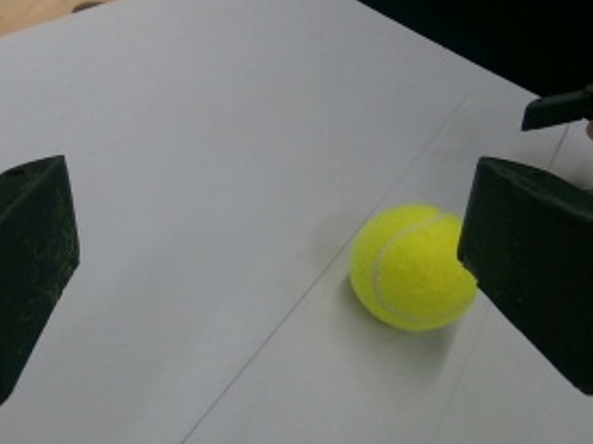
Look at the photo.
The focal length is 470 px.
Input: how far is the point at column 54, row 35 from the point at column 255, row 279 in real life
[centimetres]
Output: ~26.1 centimetres
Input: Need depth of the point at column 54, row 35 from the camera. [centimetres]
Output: ~34.6 centimetres
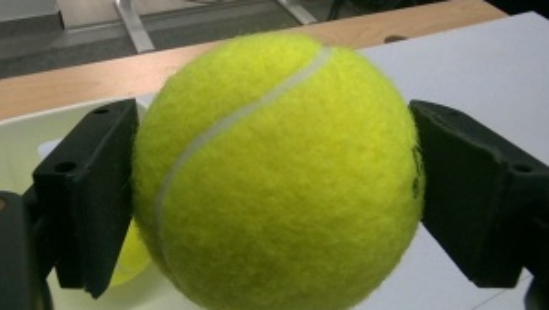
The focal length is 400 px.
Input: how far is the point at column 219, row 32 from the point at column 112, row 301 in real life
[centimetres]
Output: ~162.7 centimetres
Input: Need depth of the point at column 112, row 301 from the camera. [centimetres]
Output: ~24.5 centimetres
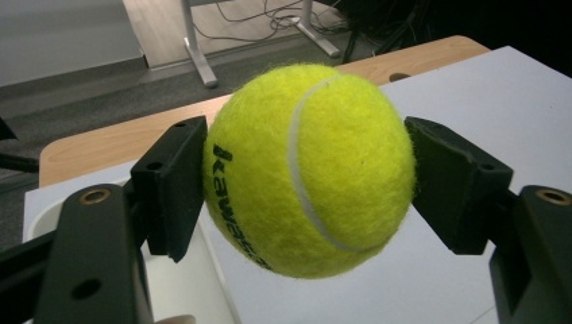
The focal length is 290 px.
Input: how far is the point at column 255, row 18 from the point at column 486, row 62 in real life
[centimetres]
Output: ~184.7 centimetres
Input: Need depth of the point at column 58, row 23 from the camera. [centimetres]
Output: ~132.6 centimetres
